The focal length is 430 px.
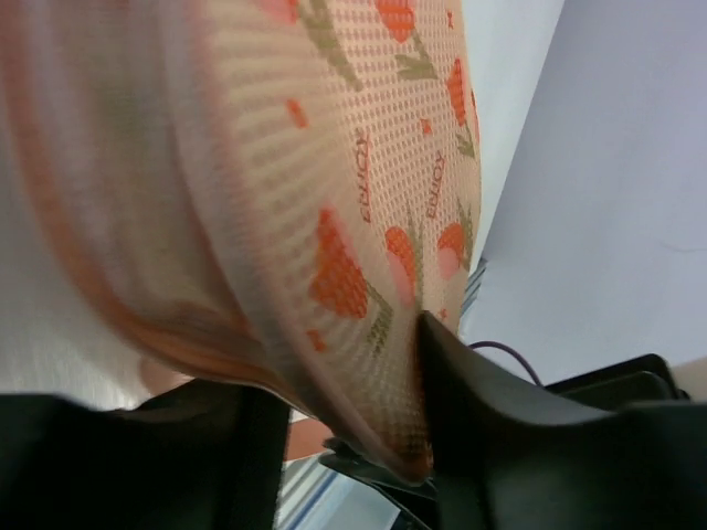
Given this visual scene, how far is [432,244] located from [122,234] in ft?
0.298

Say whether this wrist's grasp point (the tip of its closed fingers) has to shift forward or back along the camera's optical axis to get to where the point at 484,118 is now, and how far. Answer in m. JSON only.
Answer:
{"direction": "forward", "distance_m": 0.245}

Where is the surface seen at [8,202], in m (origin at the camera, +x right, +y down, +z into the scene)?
(-0.072, -0.013, 0.088)

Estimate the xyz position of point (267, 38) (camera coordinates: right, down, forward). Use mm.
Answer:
(-16, -40, 76)

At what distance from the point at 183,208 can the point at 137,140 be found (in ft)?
0.043

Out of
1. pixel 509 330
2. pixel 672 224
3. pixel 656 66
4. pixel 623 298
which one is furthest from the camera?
pixel 509 330

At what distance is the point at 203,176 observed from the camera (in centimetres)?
6.7

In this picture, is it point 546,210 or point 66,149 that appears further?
point 546,210

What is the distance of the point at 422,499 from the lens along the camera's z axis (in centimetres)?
17.7

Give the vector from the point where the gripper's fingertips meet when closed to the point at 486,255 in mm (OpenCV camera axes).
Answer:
(216, -38, 581)

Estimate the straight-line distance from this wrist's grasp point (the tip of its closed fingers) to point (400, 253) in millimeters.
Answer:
40

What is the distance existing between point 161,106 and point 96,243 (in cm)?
2.7

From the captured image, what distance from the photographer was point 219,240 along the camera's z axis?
0.070m

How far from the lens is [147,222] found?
0.074 m

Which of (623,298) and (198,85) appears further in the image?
(623,298)

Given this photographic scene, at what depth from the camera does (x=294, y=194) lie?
0.079 metres

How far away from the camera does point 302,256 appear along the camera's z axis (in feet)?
0.261

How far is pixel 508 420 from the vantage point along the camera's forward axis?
0.199ft

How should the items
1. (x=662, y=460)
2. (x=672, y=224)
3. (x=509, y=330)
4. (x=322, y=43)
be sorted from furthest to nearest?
(x=509, y=330) → (x=672, y=224) → (x=322, y=43) → (x=662, y=460)

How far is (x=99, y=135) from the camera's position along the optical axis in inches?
2.79

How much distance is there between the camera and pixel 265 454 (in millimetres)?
100

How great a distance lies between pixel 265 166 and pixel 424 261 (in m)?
0.073

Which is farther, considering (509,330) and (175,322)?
(509,330)

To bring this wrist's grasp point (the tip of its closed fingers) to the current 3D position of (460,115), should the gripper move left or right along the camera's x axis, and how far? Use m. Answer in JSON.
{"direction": "right", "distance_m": 0.038}

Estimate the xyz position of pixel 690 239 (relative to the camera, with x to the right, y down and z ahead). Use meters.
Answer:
(0.449, -0.038, 0.580)

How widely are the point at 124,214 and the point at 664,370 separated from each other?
0.181m

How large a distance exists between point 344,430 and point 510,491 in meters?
0.041
